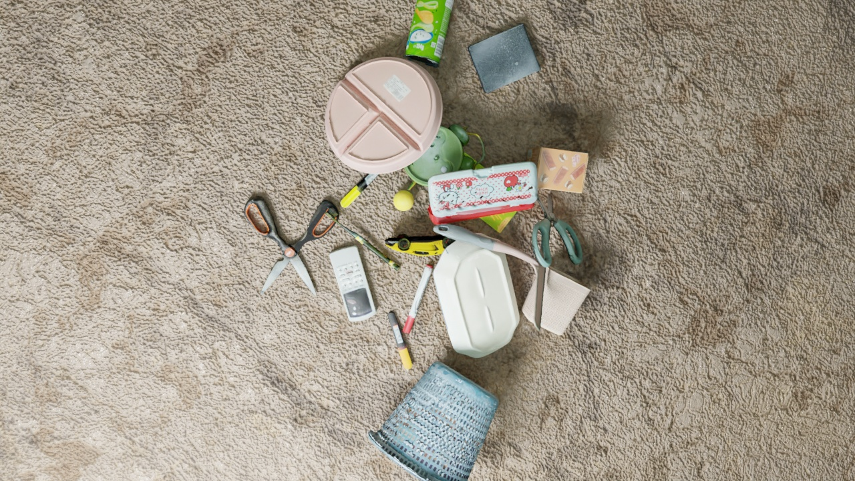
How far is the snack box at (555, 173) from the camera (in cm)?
119.0
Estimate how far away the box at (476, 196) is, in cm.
114.5
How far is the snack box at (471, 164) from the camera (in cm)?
121.6
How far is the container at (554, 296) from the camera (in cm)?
122.9
